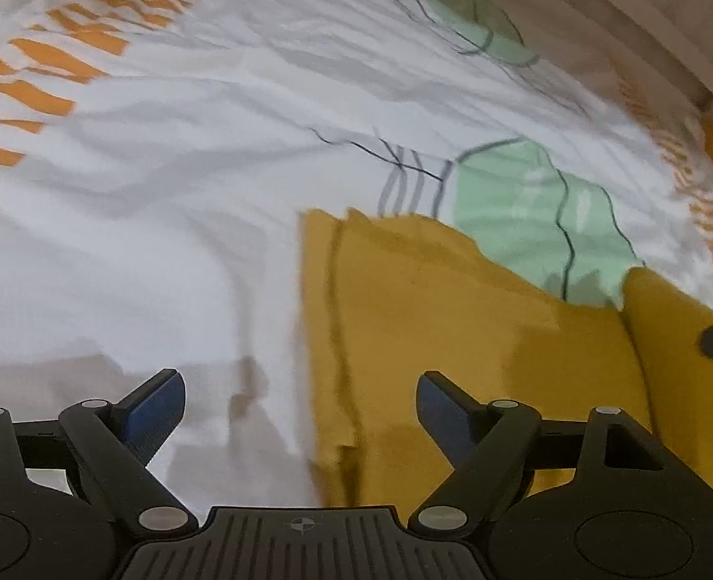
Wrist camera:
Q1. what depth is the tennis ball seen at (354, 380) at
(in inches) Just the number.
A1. No tennis ball visible

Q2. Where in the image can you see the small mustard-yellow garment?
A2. (466, 330)

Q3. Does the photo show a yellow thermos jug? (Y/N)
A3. N

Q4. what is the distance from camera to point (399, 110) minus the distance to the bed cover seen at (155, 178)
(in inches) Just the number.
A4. 5.2

